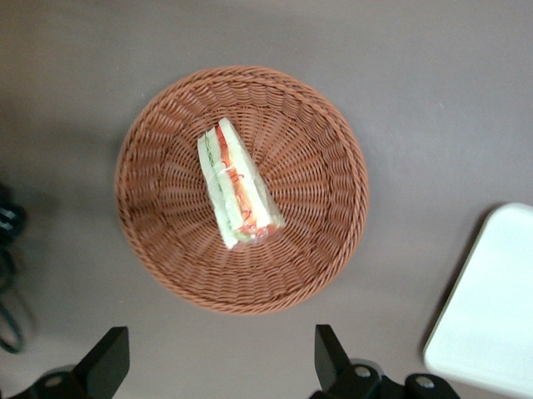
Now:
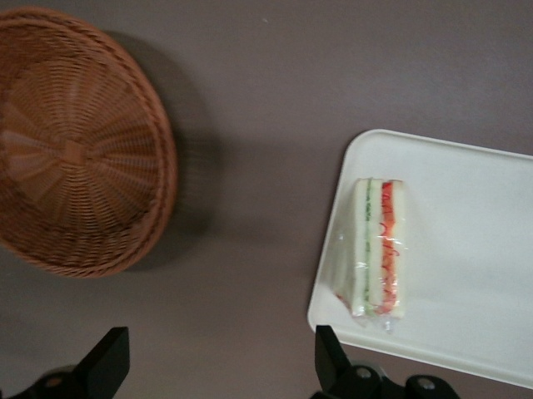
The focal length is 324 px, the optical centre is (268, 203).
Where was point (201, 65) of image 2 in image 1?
[377, 133]
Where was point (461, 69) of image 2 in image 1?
out of view
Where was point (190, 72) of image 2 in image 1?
[365, 138]
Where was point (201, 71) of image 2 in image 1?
[376, 139]
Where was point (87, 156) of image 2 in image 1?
hidden
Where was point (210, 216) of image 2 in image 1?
[353, 263]
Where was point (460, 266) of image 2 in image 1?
out of view
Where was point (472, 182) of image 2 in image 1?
out of view
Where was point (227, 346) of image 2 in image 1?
hidden
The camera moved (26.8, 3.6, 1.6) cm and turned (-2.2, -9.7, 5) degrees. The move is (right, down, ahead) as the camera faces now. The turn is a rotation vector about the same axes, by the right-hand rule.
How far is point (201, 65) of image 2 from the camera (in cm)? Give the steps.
Same point in image 1: (377, 133)
Lens distortion: small
Corrected for the turn = (377, 133) rotated by (2.2, 9.7, -5) degrees = (436, 101)
Parallax in x = 436 - 201 = 235 px
Pixels from centre = 436 - 268 = 168 px
Depth = (focal length * move right - pixels from centre * move ahead) / parallax = (324 * 26.8 - 168 * 1.6) / 235 = (8683.2 - 268.8) / 235 = 8414.4 / 235 = 35.8 cm
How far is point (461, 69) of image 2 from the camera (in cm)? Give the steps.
Same point in image 1: out of view, so can't triangulate
Estimated depth ~ 31.9 cm
